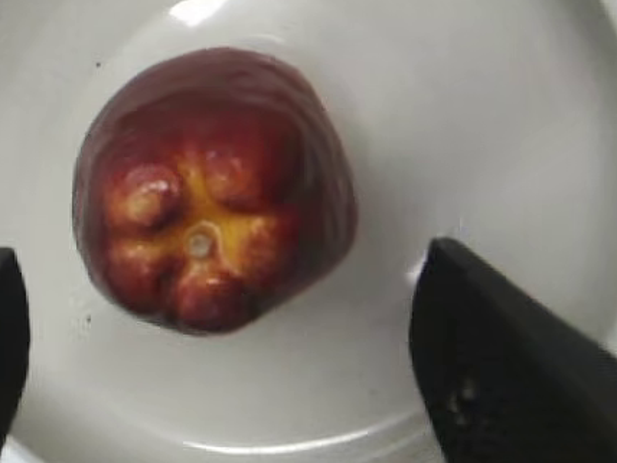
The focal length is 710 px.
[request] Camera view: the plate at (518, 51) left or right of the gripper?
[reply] right
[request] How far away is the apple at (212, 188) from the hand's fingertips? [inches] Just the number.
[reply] 1.3
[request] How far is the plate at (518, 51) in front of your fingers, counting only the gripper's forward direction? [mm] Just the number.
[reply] 98
